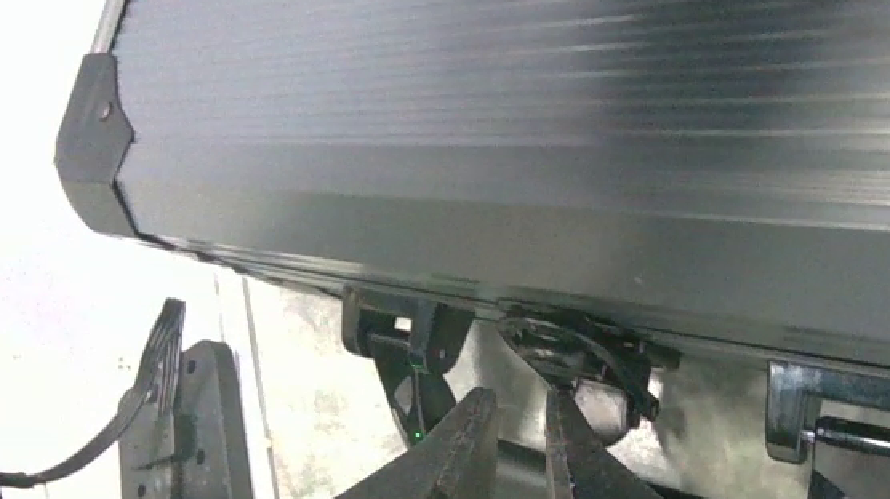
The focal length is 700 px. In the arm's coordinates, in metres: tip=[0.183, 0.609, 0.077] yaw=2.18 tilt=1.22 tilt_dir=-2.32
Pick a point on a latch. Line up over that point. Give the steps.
Latch: pixel (868, 458)
Where the gripper would land: (632, 436)
Error right in the picture ≈ 0.067 m
Error up in the picture ≈ -0.014 m
Picture right, in the arm's axes = (cos(yaw), sin(yaw)) = (cos(2.18), sin(2.18)) = (-0.572, 0.820)
Picture up, in the arm's axes = (-sin(yaw), cos(yaw)) = (-0.820, -0.572)
Move = error right * picture right + error up * picture up = 0.067 * (-0.572, 0.820) + (-0.014) * (-0.820, -0.572) = (-0.027, 0.063) m
Goal = tip + move = (0.183, 0.609) + (-0.027, 0.063) = (0.156, 0.672) m
Distance to move = sqrt((-0.027)^2 + 0.063^2) = 0.069 m
Lined up before moving (within 0.02 m)? 0.069 >= 0.02, so no
